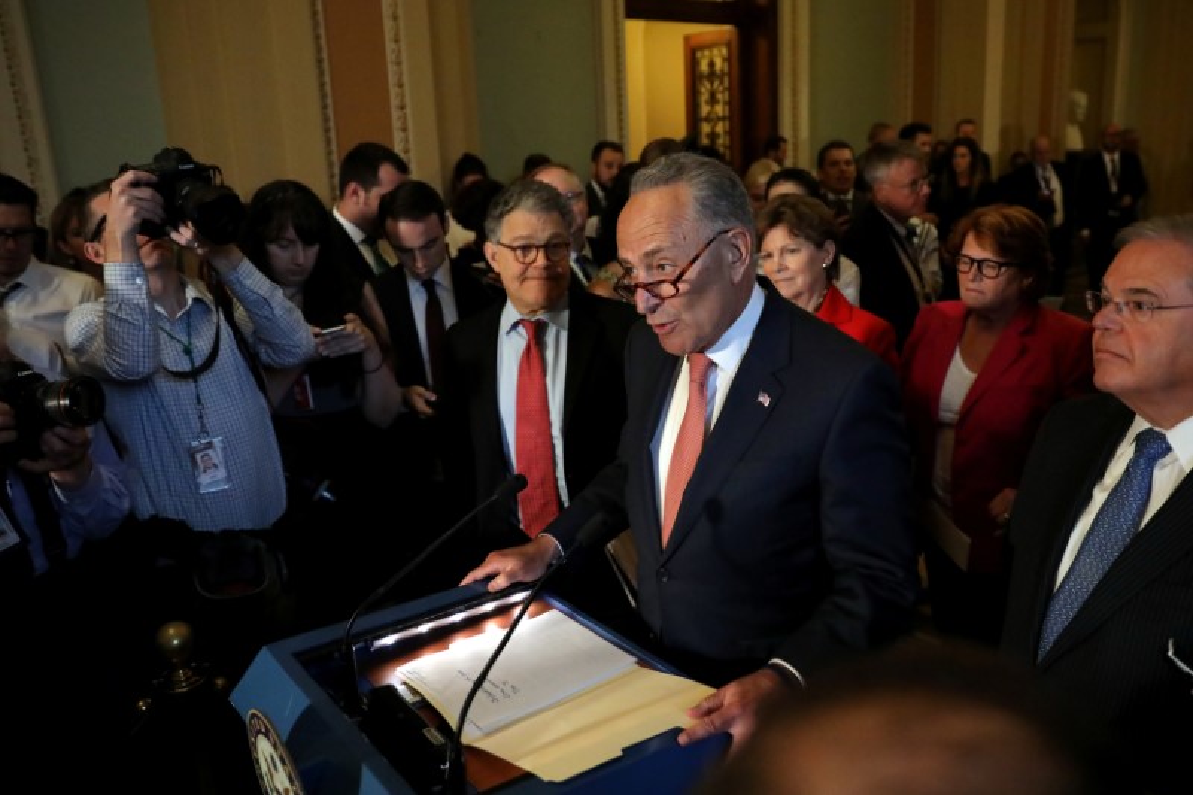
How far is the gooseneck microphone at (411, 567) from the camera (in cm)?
125.0
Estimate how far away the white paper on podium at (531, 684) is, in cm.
126.3
